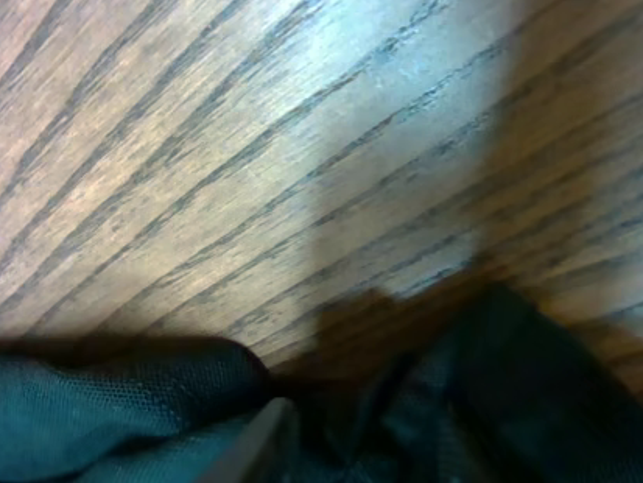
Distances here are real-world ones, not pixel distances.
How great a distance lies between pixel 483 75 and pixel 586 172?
22 mm

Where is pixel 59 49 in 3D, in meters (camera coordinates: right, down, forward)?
(-0.048, -0.036, 0.098)

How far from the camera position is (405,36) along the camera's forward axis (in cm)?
7.6

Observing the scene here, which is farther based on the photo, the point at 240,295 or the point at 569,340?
the point at 240,295

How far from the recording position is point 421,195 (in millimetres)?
86

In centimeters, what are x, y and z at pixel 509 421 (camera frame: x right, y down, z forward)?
(3.3, 3.2, 8.6)

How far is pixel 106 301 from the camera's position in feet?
0.408

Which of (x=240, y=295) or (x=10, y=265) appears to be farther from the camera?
(x=10, y=265)

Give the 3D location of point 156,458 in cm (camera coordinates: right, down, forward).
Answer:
(-3.5, 4.7, 11.3)

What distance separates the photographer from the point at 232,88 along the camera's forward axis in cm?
9.0

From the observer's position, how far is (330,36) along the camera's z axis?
0.263 feet

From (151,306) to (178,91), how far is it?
0.051 m

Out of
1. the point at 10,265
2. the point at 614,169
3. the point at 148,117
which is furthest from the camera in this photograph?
the point at 10,265

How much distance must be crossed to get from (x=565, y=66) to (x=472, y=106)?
0.014 metres

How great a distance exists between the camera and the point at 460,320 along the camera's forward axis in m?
0.092

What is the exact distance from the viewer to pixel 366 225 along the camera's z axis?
92mm

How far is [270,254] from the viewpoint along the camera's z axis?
4.04 inches

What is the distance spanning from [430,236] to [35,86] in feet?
0.270

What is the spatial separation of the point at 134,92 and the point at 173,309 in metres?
0.048

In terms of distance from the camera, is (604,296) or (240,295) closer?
(604,296)

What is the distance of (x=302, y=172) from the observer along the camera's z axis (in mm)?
92

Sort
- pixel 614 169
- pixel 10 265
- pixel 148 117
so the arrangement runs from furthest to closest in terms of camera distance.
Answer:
pixel 10 265 > pixel 148 117 > pixel 614 169

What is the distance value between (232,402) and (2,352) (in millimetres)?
76
